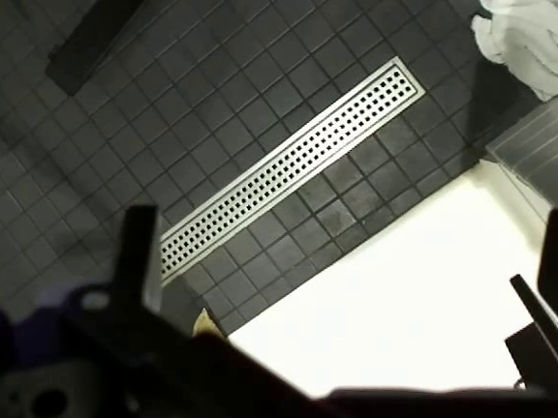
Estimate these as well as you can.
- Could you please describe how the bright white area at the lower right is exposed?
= Overexposed, with little detail
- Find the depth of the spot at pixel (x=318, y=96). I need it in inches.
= 45.6
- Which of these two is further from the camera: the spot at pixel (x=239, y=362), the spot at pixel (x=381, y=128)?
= spot at pixel (x=381, y=128)
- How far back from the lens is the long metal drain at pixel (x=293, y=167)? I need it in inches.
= 46.9
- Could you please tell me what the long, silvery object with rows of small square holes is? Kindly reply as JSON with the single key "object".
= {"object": "drain"}
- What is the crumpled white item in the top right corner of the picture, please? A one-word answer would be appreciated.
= cloth
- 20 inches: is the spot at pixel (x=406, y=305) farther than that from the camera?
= Yes
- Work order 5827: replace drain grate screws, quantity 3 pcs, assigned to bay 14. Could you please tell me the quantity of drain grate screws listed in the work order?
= 3 pcs
